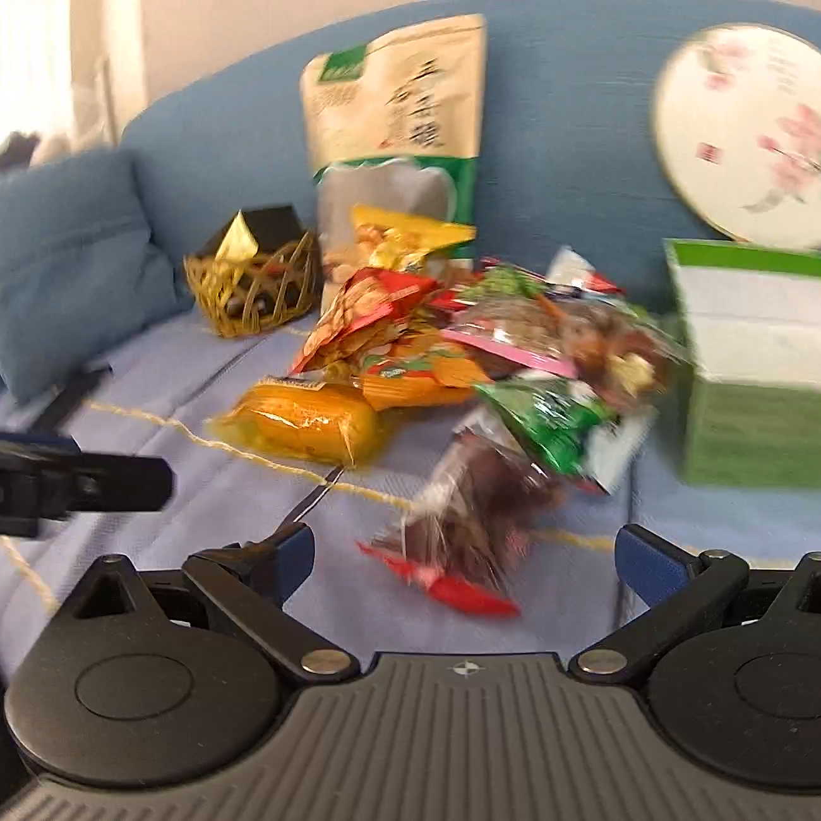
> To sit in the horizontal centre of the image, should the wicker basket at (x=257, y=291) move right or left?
Right
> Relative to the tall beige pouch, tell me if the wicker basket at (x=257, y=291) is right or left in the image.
Left
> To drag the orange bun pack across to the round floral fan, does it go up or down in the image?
Up
